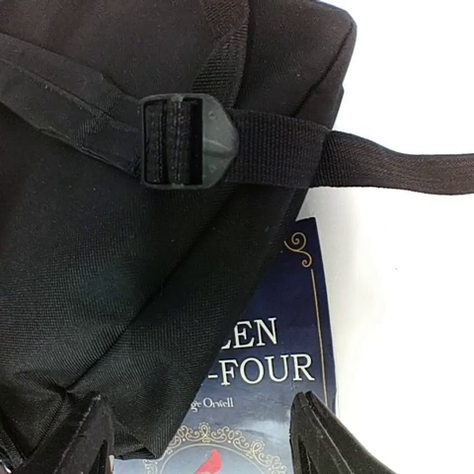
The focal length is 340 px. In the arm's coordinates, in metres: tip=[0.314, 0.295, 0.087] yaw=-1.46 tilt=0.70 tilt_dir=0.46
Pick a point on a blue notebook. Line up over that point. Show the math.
Blue notebook: pixel (276, 355)
Going straight down, the gripper lands at: (252, 366)
Gap right in the image ≈ 0.013 m
Gap up in the image ≈ 0.006 m
Image right, in the arm's axes = (cos(yaw), sin(yaw)) = (cos(-1.46), sin(-1.46)) = (0.111, -0.994)
Image up, in the arm's axes = (-sin(yaw), cos(yaw)) = (0.994, 0.111)
Move = gap right * image right + gap up * image up = 0.013 * (0.111, -0.994) + 0.006 * (0.994, 0.111) = (0.007, -0.012) m
Target = tip + move = (0.314, 0.295) + (0.007, -0.012) = (0.321, 0.283) m
Length of the move = sqrt(0.007^2 + (-0.012)^2) = 0.014 m
Already lined up (within 0.02 m)? 0.014 < 0.02, so yes
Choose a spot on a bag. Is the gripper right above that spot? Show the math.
Bag: pixel (103, 153)
Going straight down, the gripper lands at: (252, 366)
Gap right in the image ≈ -0.058 m
Gap up in the image ≈ 0.098 m
Image right, in the arm's axes = (cos(yaw), sin(yaw)) = (cos(-1.46), sin(-1.46)) = (0.111, -0.994)
Image up, in the arm's axes = (-sin(yaw), cos(yaw)) = (0.994, 0.111)
Move = gap right * image right + gap up * image up = -0.058 * (0.111, -0.994) + 0.098 * (0.994, 0.111) = (0.091, 0.069) m
Target = tip + move = (0.314, 0.295) + (0.091, 0.069) = (0.405, 0.364) m
Length of the move = sqrt(0.091^2 + 0.069^2) = 0.114 m
Lined up (within 0.02 m)? 0.114 >= 0.02, so no
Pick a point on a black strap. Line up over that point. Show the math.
Black strap: pixel (76, 108)
Going straight down, the gripper lands at: (252, 366)
Gap right in the image ≈ -0.078 m
Gap up in the image ≈ 0.128 m
Image right, in the arm's axes = (cos(yaw), sin(yaw)) = (cos(-1.46), sin(-1.46)) = (0.111, -0.994)
Image up, in the arm's axes = (-sin(yaw), cos(yaw)) = (0.994, 0.111)
Move = gap right * image right + gap up * image up = -0.078 * (0.111, -0.994) + 0.128 * (0.994, 0.111) = (0.119, 0.092) m
Target = tip + move = (0.314, 0.295) + (0.119, 0.092) = (0.433, 0.387) m
Length of the move = sqrt(0.119^2 + 0.092^2) = 0.150 m
Already lined up (within 0.02 m)? 0.150 >= 0.02, so no
